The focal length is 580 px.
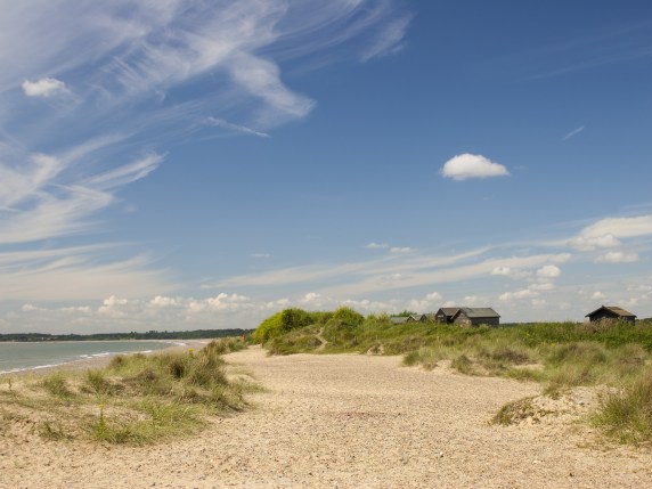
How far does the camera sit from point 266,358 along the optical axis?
107 ft

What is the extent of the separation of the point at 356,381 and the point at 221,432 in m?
9.01

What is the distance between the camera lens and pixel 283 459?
780 cm

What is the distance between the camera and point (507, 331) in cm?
3183

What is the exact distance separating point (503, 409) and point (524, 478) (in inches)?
147

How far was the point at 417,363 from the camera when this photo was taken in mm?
22626

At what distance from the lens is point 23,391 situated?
400 inches

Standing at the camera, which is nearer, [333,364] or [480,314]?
[333,364]

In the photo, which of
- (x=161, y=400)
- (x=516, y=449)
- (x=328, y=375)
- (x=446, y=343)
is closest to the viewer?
(x=516, y=449)

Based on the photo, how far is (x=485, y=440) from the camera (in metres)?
9.10

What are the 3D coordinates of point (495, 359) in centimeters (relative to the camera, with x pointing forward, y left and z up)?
(2151, -626, -427)

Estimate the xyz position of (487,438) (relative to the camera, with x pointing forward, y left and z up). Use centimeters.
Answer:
(929, -258, -310)

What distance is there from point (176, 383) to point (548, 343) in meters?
19.7

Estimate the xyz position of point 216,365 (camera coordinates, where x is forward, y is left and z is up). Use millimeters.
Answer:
(14364, 2706, -2982)

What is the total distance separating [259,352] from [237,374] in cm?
2134

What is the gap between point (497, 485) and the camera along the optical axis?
675 cm

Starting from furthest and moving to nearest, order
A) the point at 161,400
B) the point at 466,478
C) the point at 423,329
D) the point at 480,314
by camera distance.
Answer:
the point at 480,314 → the point at 423,329 → the point at 161,400 → the point at 466,478

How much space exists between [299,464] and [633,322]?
106 feet

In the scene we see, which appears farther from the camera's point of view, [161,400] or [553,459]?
[161,400]

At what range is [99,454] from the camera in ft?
26.1

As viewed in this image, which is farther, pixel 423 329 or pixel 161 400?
pixel 423 329

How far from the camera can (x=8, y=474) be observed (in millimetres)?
7021

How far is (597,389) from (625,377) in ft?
7.68
